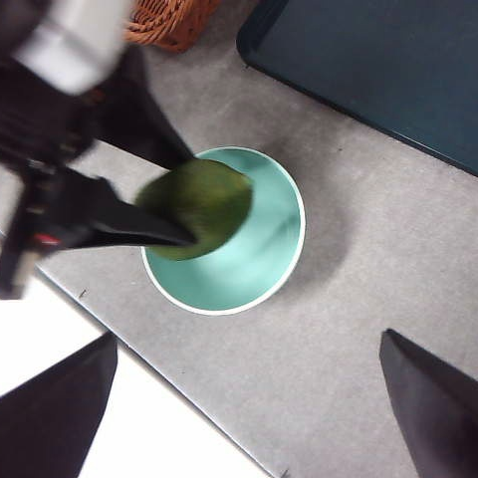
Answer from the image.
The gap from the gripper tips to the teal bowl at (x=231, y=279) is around 0.225 meters.
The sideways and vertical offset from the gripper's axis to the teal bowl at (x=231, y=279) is 0.014 meters left and 0.084 meters down.
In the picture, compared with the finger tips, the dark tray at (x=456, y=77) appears higher.
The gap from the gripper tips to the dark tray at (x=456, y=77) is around 0.308 meters.
